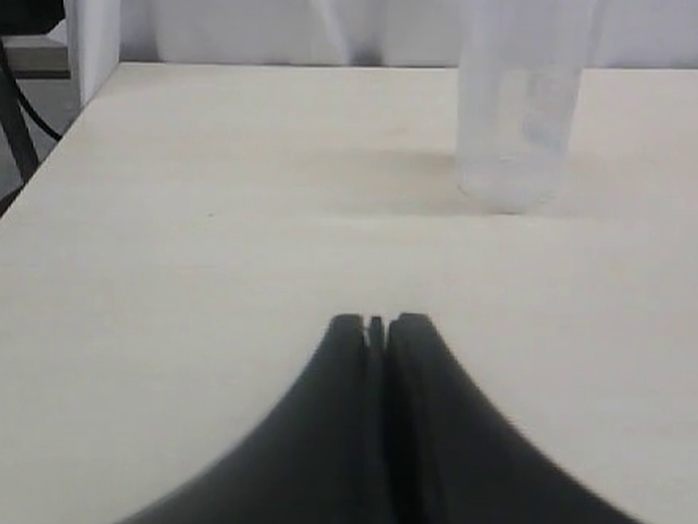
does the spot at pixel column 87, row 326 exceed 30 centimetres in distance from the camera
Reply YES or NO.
YES.
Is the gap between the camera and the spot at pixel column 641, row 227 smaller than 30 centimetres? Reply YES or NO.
NO.
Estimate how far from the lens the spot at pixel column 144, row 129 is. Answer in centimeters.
58.7 centimetres.
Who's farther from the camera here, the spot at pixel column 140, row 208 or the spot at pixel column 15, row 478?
The spot at pixel column 140, row 208.
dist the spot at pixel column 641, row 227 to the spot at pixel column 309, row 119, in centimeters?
26.0 centimetres.
